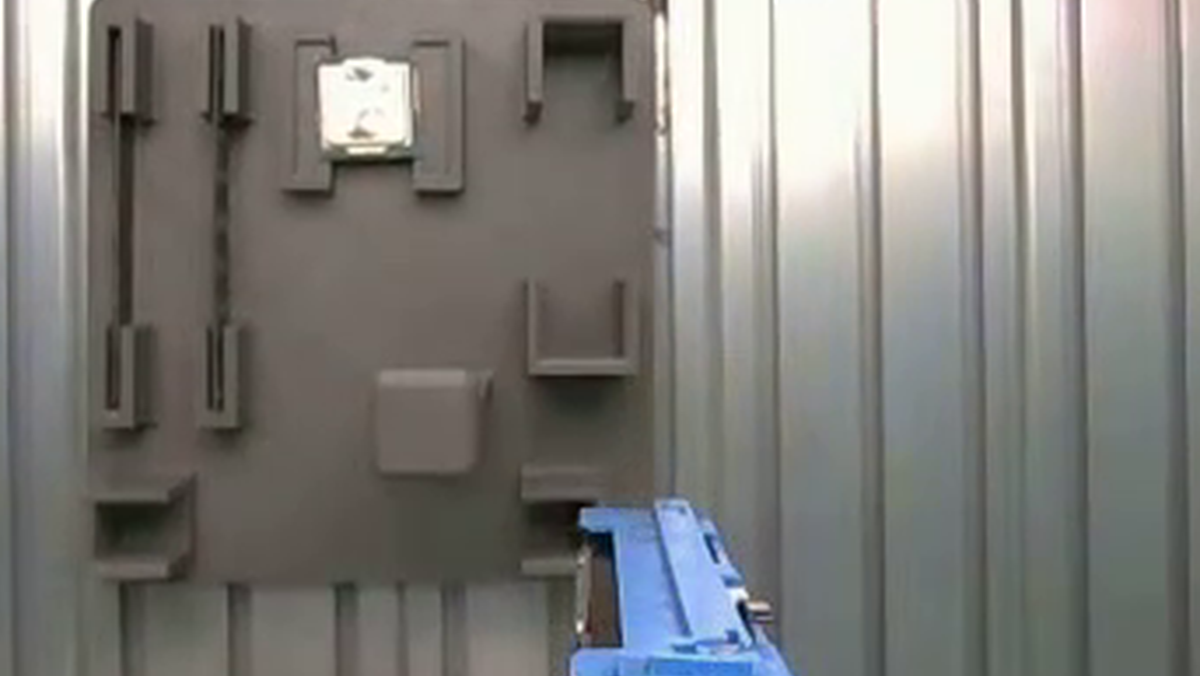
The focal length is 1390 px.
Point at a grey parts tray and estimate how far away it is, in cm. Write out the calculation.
Location: (369, 222)
Opposite edges: (88, 285), (644, 290)
Apparent size = sqrt((644 - 88)^2 + (290 - 285)^2) = 556 px
Physical size ≈ 20.1 cm
Depth = focal length * physical size / apparent size = 1390 * 20.1 / 556 = 50.3 cm
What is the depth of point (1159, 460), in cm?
53.5
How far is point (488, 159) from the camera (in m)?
0.511
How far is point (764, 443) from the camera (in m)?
0.527
